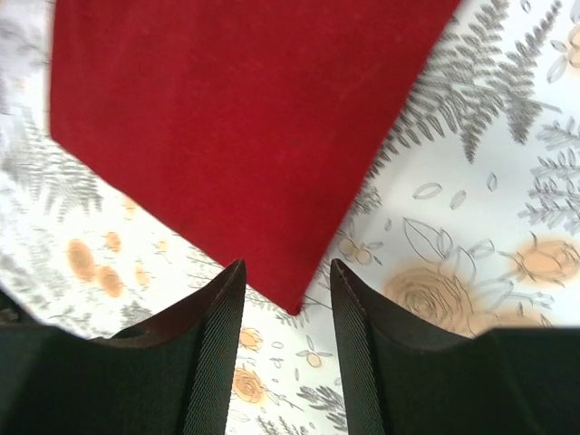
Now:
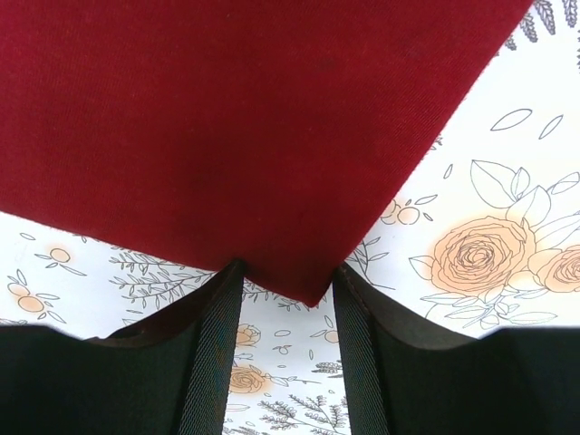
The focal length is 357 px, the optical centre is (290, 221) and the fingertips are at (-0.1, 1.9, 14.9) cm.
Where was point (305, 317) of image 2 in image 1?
[294, 333]
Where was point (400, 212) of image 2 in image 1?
[357, 252]
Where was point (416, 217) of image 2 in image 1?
[369, 259]
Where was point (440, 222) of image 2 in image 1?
[387, 267]
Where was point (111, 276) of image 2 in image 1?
[184, 268]
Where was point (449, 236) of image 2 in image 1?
[396, 280]
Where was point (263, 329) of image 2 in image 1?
[264, 337]
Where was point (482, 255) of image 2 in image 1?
[425, 305]
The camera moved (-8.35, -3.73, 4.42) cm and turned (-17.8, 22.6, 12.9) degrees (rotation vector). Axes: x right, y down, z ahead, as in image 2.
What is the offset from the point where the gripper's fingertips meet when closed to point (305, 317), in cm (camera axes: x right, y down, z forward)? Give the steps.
Match in image 1: (294, 333)
Lens distortion: small
With the camera's turn undone = (294, 333) rotated by (17.8, -22.6, -12.9) degrees = (163, 234)
Disparity in x = 163 - 305 = -142 px
Pixels from centre = 163 - 290 = -127 px
Depth = (focal length * move right - pixels from centre * move ahead) / disparity = (357 * (-8.35) - (-127) * 4.42) / (-142) = (-2980.95 - (-561.34)) / (-142) = -2419.61 / (-142) = 17.0 cm
Right of the camera = (x - centre x) * depth / focal length = (305 - 290) * 17.0 / 357 = 0.7 cm
Down from the camera = (y - centre y) * depth / focal length = (317 - 221) * 17.0 / 357 = 4.6 cm
Offset = (right, down, depth) - fingertips = (0.7, 4.6, 17.0) - (-0.1, 1.9, 14.9) = (0.8, 2.7, 2.1) cm
Is that point where the fingertips would close? no
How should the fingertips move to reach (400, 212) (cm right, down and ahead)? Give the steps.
Match in image 1: (357, 252)
Lens distortion: small
With the camera's turn undone = (357, 252) rotated by (17.8, -22.6, -12.9) degrees = (207, 139)
Disparity in x = 207 - 400 = -193 px
Pixels from centre = 207 - 290 = -83 px
Depth = (focal length * move right - pixels from centre * move ahead) / disparity = (357 * (-8.35) - (-83) * 4.42) / (-193) = (-2980.95 - (-366.86)) / (-193) = -2614.09 / (-193) = 13.5 cm
Right of the camera = (x - centre x) * depth / focal length = (400 - 290) * 13.5 / 357 = 4.2 cm
Down from the camera = (y - centre y) * depth / focal length = (212 - 221) * 13.5 / 357 = -0.3 cm
Offset = (right, down, depth) - fingertips = (4.2, -0.3, 13.5) - (-0.1, 1.9, 14.9) = (4.3, -2.2, -1.4) cm
Is that point where the fingertips would close? no
